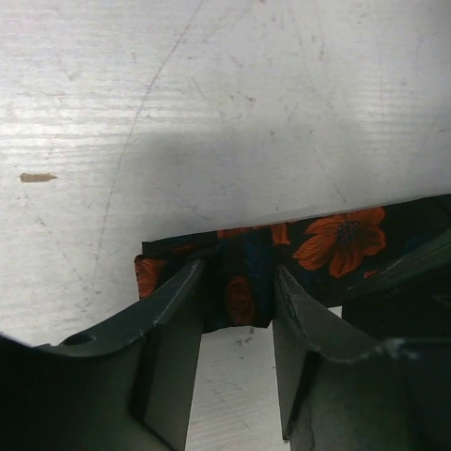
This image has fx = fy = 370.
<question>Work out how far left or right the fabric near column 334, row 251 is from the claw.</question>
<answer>Right: 0.043 m</answer>
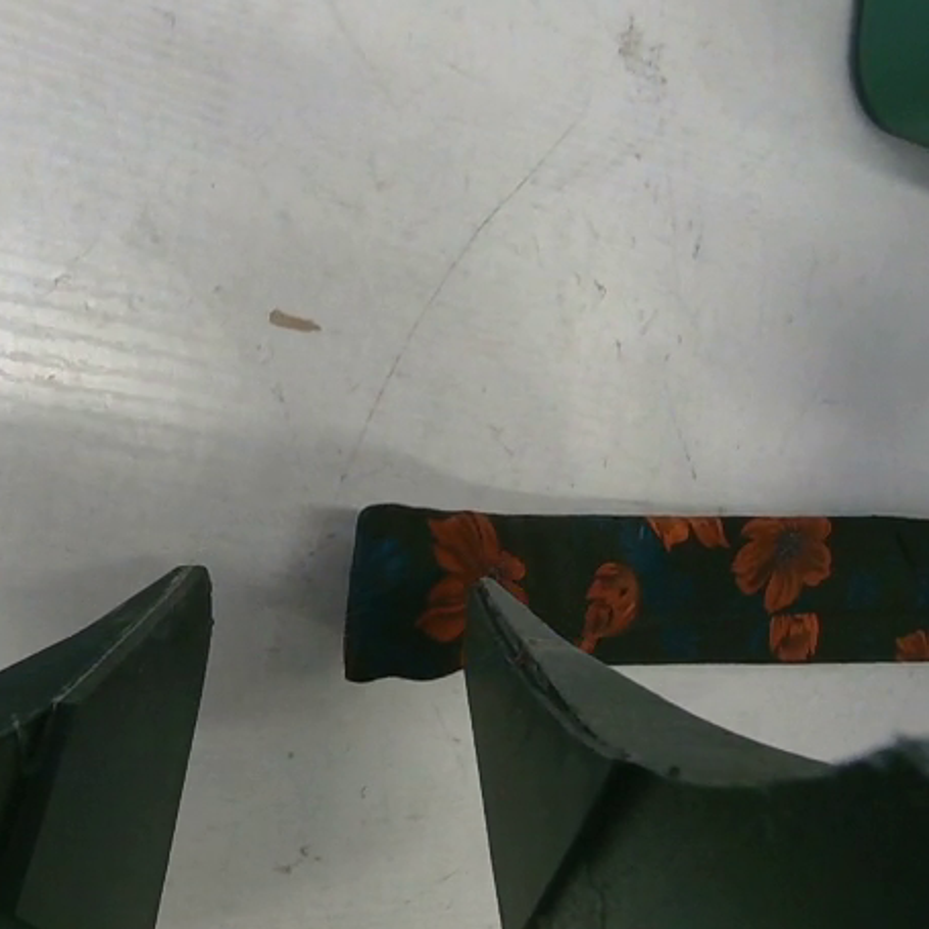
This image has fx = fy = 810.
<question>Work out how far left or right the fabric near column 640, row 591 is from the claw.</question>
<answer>Right: 0.079 m</answer>
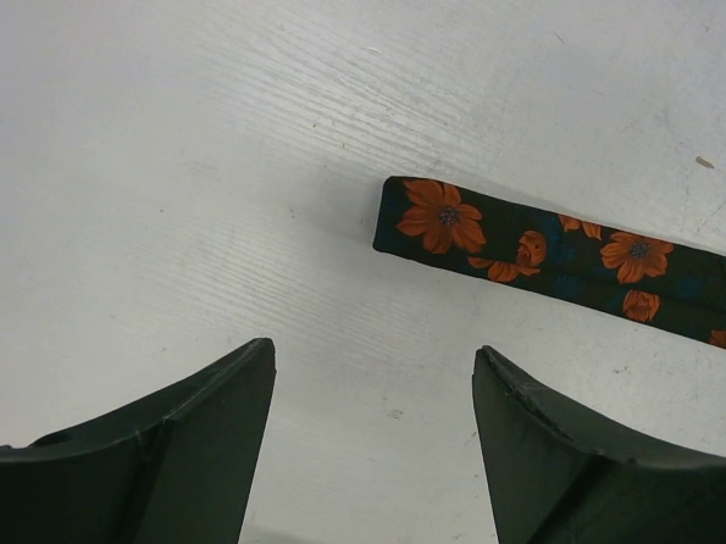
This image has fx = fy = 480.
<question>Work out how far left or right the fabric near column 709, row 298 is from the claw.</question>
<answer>Right: 0.200 m</answer>
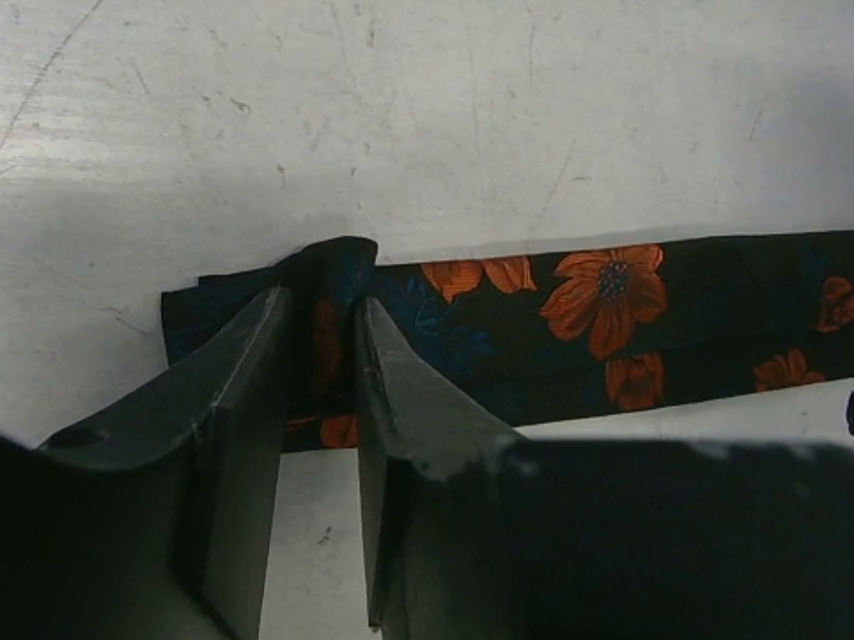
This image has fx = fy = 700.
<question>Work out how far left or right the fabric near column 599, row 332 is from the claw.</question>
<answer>Right: 0.075 m</answer>
